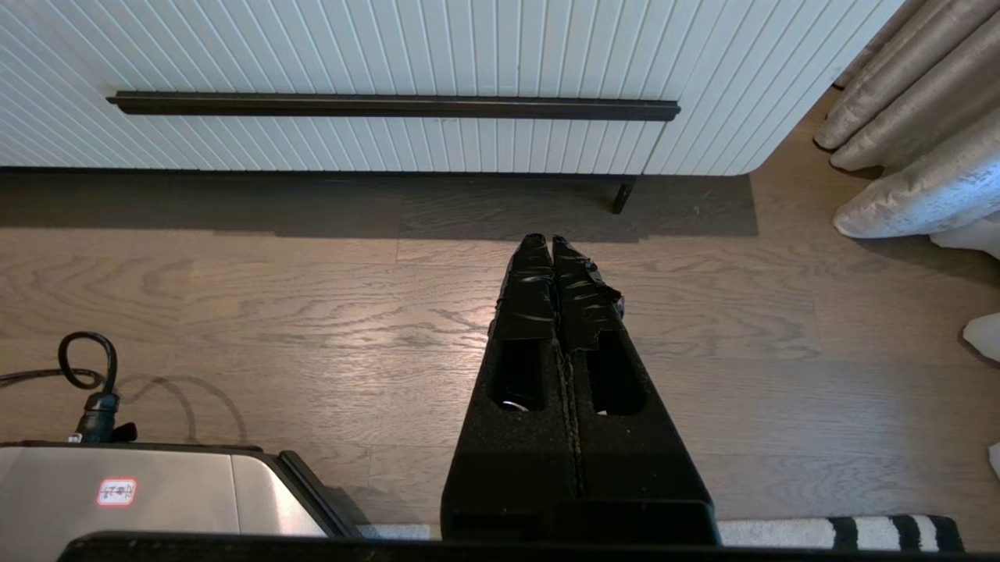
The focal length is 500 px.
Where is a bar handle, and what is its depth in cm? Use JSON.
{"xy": [395, 106], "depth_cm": 52.6}
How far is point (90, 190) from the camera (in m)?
0.811
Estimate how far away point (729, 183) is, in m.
0.795
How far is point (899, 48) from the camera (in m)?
0.642
